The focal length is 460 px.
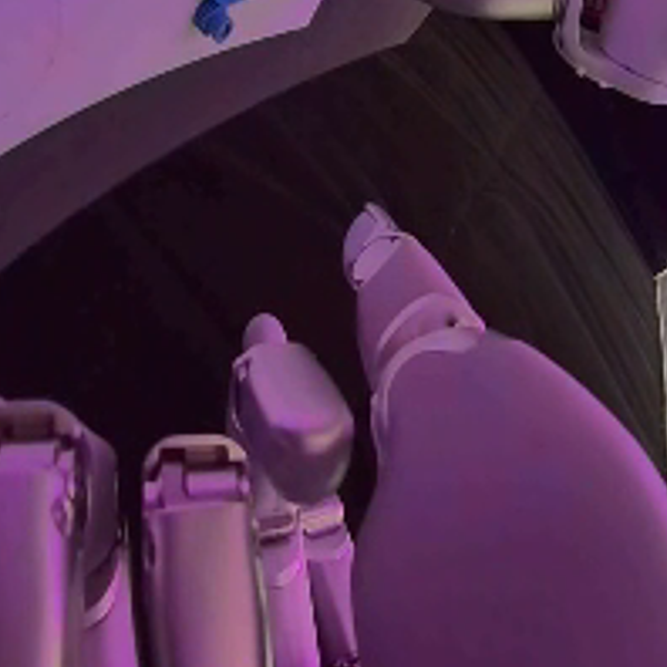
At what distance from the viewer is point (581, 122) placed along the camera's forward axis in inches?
82.98

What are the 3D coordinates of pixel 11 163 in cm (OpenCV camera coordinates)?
(-19.4, -8.6, 23.6)

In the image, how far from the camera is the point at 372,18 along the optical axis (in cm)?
55.8

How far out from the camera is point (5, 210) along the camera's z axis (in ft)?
0.833

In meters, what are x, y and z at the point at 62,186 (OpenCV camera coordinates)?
(-0.195, -0.088, 0.296)

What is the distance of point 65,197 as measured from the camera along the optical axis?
30.9 centimetres

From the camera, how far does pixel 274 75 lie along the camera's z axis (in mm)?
471

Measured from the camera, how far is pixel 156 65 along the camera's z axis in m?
0.282

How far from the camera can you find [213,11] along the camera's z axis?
0.886 ft

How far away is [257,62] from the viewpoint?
1.377 ft

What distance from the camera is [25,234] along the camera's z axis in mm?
287
